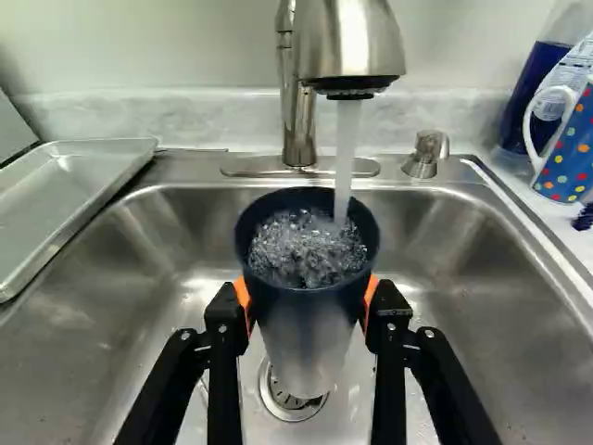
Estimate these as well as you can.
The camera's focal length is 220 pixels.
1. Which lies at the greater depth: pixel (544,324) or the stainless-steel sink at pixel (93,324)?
The stainless-steel sink at pixel (93,324)
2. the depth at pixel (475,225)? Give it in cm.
30.8 centimetres
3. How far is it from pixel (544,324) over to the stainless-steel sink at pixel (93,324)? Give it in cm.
51.7 centimetres
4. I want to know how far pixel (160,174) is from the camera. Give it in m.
0.357 metres
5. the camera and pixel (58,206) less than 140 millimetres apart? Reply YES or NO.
NO
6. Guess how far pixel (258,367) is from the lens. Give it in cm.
34.4 centimetres
